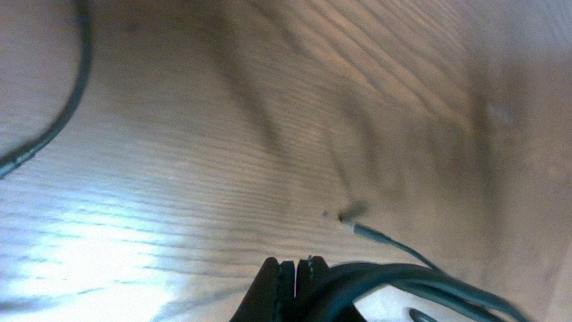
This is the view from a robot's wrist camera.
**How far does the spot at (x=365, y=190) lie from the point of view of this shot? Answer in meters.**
0.284 m.

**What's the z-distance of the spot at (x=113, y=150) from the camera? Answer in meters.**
0.169 m.

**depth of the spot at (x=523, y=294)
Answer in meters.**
0.587 m.

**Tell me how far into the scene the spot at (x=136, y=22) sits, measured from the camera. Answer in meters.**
0.161 m.

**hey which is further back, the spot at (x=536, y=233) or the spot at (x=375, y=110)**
The spot at (x=536, y=233).

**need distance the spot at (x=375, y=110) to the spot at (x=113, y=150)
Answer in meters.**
0.212 m.

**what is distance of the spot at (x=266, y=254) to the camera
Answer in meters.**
0.239 m.

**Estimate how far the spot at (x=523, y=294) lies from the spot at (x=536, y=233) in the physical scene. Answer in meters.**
0.138 m.

